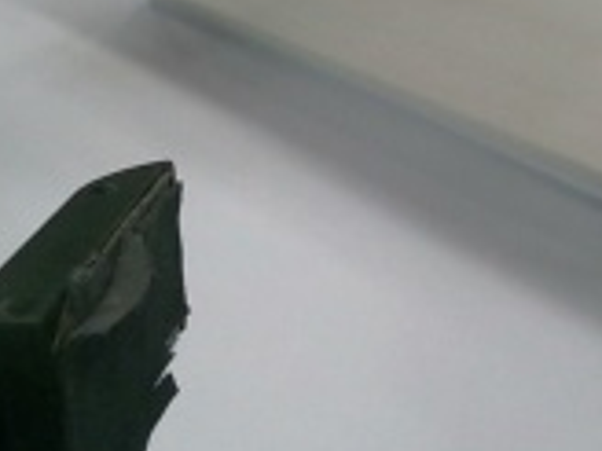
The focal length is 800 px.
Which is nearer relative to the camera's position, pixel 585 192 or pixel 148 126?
pixel 585 192

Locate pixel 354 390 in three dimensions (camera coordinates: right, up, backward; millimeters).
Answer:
(18, -53, -264)

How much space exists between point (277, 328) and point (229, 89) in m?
0.148

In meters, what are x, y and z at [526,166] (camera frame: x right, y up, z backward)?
(0.088, 0.023, -0.302)

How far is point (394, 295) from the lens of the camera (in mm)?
283

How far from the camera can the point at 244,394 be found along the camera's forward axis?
276 millimetres

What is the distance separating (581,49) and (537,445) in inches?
6.51

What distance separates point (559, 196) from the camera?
28.7 cm

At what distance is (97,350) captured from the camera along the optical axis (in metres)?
0.073

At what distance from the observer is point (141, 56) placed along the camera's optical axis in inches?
17.12

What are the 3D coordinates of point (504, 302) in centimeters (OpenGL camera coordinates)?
(6.9, -2.6, -26.6)

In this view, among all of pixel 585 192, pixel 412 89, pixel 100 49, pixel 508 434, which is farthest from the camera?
pixel 100 49

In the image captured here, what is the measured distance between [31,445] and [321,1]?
352 mm

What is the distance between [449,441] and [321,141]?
15.2 cm

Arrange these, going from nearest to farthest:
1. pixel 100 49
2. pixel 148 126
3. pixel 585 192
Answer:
pixel 585 192, pixel 148 126, pixel 100 49

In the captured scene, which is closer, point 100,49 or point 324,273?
point 324,273

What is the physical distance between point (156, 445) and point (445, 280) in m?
0.112

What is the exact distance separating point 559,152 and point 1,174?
0.867ft

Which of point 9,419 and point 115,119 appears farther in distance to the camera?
point 115,119

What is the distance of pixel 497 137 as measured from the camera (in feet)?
0.992

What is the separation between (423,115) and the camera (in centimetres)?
33.1

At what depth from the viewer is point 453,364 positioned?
0.258 m

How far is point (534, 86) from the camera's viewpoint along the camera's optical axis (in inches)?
12.17
